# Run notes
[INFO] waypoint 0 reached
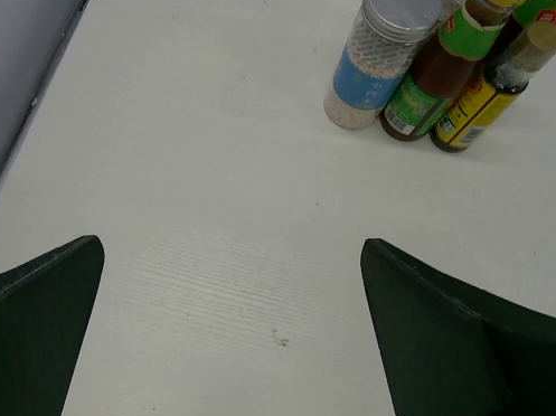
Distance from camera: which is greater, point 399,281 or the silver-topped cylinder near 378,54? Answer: The silver-topped cylinder near 378,54.
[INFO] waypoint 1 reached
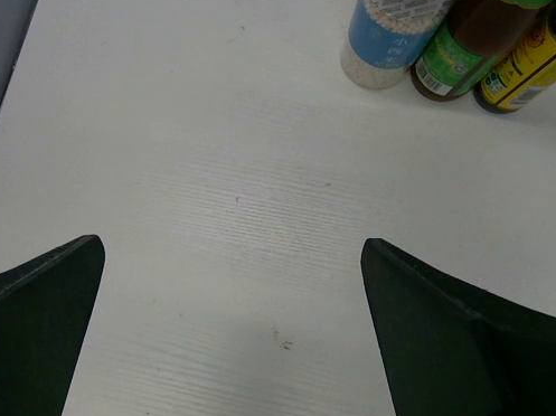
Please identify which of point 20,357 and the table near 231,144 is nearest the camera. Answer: Point 20,357.
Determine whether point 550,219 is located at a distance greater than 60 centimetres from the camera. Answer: No.
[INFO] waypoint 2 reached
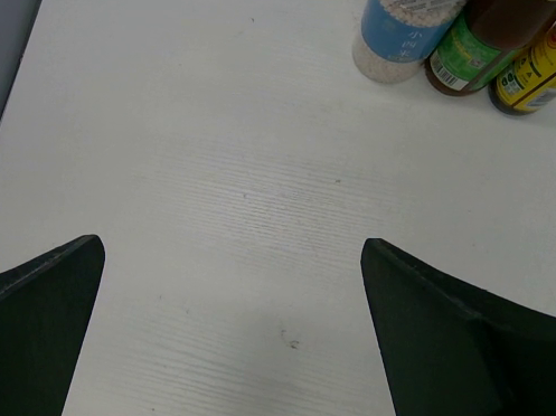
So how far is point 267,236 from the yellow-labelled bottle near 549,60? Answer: 22.1 centimetres.
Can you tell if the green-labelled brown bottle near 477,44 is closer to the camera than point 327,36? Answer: Yes.
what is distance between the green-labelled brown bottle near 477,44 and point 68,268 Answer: 27.9 centimetres.
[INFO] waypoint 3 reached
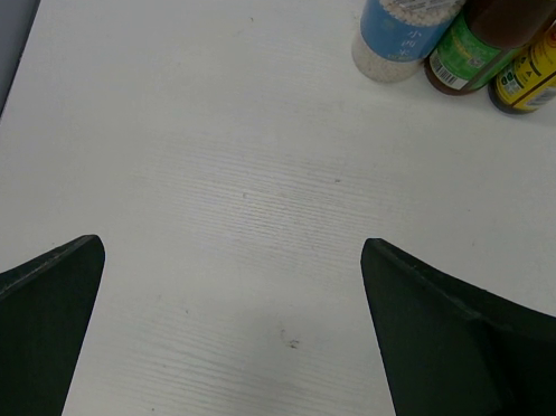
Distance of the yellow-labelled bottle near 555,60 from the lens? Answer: 28.1 centimetres.
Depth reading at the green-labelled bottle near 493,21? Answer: 26.3 centimetres.
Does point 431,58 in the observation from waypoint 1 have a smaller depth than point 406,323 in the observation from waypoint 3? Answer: No.
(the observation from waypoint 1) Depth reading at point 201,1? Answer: 37.8 centimetres.
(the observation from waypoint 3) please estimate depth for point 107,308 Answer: 33.0 centimetres.
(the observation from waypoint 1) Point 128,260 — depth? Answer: 33.8 centimetres.
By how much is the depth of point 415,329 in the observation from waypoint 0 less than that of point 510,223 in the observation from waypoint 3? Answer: 23.5 centimetres.
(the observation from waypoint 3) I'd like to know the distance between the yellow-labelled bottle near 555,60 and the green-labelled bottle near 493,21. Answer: 5.2 centimetres.
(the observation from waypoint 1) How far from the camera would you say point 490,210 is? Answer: 35.3 centimetres.
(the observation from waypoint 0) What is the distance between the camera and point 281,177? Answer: 41.7 centimetres.
